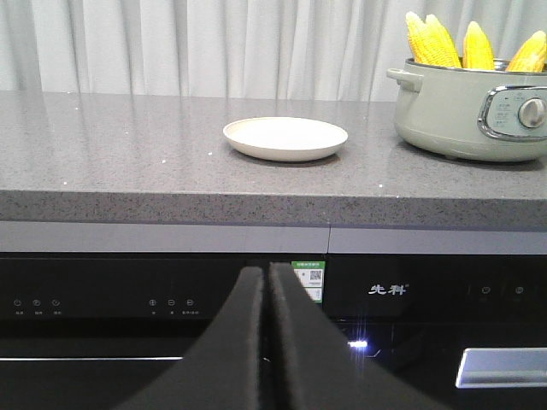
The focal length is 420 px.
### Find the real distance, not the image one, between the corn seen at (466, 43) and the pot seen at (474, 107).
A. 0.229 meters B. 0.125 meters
A

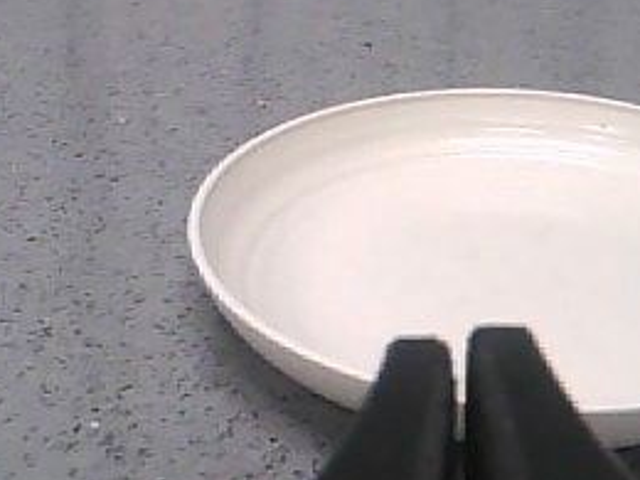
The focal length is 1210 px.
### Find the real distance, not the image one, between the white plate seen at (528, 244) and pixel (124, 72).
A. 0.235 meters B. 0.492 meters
A

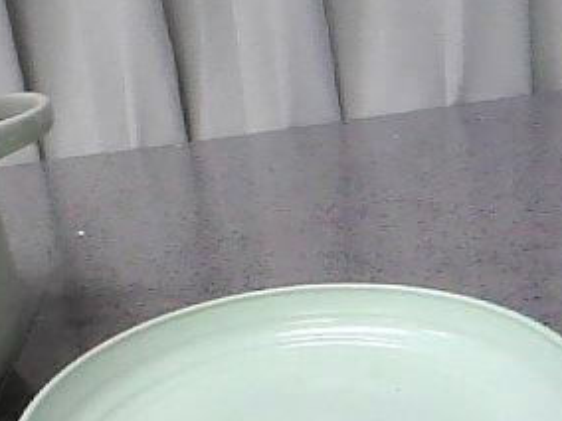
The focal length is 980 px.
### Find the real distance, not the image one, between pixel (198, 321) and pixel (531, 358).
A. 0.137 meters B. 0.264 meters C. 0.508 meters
A

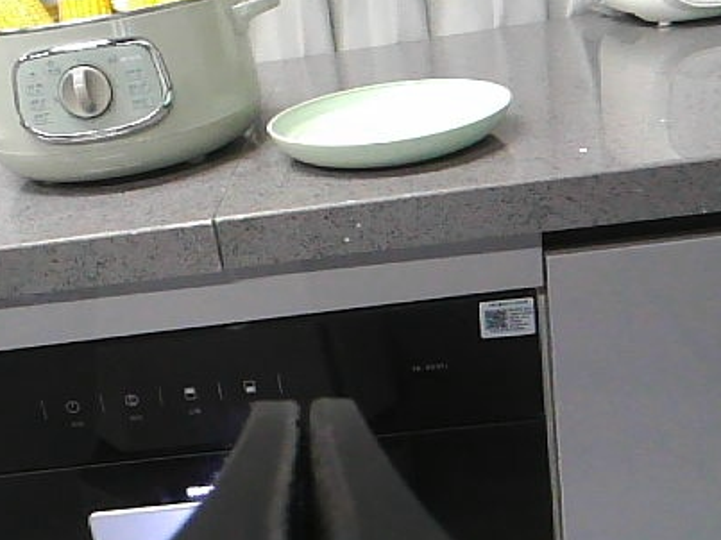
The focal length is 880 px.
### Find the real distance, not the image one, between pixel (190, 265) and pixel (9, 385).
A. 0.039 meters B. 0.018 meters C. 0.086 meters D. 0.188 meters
D

